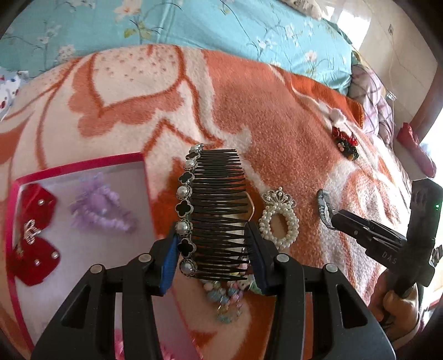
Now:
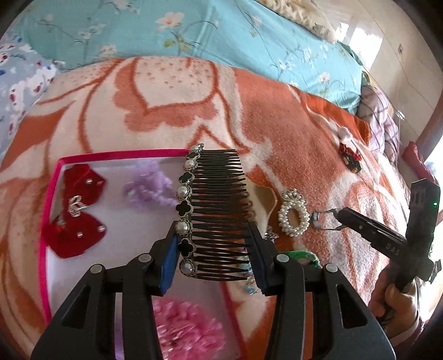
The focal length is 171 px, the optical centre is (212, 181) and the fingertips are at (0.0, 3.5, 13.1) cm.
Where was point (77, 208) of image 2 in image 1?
[31, 234]
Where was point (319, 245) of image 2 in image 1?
[312, 257]
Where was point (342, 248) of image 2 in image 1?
[340, 257]
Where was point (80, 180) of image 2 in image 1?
[33, 202]
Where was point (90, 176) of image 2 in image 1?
[42, 196]
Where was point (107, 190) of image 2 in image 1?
[57, 211]
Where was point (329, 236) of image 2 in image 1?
[324, 243]
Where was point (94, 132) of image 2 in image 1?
[49, 144]
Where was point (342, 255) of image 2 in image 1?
[340, 266]
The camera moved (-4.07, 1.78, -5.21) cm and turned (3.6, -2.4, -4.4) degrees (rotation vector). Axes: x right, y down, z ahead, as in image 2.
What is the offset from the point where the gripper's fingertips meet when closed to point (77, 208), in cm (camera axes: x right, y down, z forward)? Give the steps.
Same point in image 1: (31, 234)
Lens distortion: too large to triangulate
Depth ≈ 15.8 cm
Right of the camera ≈ -16.6 cm
Down from the camera ≈ 3.3 cm
From the fingertips = (right, down, depth) - fingertips = (-16.6, 3.3, 15.8) - (0.0, 3.5, 13.1) = (-16.6, -0.2, 2.7) cm
Between the fingers? no
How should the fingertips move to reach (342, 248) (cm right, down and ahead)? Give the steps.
Same point in image 1: (340, 257)
Lens distortion: too large to triangulate
Depth ≈ 21.1 cm
Right of the camera ≈ 22.0 cm
Down from the camera ≈ 11.4 cm
From the fingertips = (right, down, depth) - fingertips = (22.0, 11.4, 21.1) - (0.0, 3.5, 13.1) = (22.0, 7.9, 8.0) cm
Between the fingers? no
